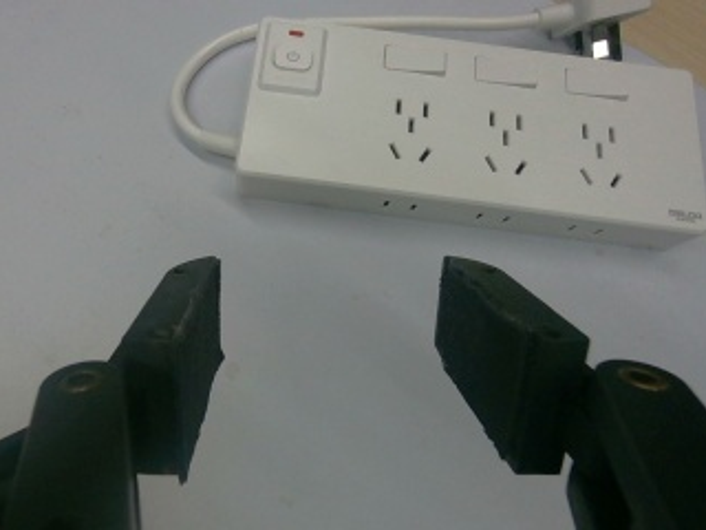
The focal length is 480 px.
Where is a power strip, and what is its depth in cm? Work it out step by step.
Pixel: (482, 122)
Endpoints: (247, 102), (701, 166)
Size in the image = sqrt((701 - 247)^2 + (166 - 102)^2) = 458 px
True size ≈ 21.2 cm
Distance from the camera = focal length * true size / size in the image = 480 * 21.2 / 458 = 22.2 cm
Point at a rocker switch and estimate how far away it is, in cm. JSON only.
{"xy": [292, 58], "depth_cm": 22.4}
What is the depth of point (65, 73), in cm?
24.9
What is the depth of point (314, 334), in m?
0.22
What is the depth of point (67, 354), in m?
0.21
